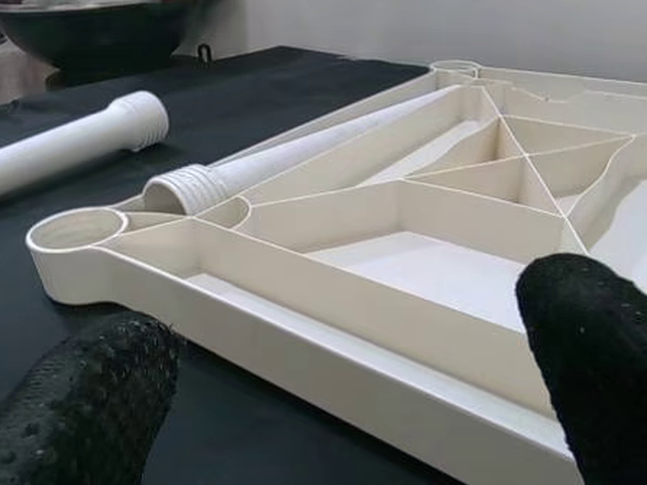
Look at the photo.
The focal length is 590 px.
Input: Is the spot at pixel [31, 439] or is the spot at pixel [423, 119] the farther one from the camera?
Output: spot at pixel [423, 119]
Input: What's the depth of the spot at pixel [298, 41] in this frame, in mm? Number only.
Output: 932
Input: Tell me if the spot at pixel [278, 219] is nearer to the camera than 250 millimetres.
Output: No.
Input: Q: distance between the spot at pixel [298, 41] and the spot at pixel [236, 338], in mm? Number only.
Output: 757
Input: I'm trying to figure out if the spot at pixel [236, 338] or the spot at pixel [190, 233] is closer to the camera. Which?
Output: spot at pixel [236, 338]
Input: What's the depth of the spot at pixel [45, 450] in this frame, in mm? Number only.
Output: 62
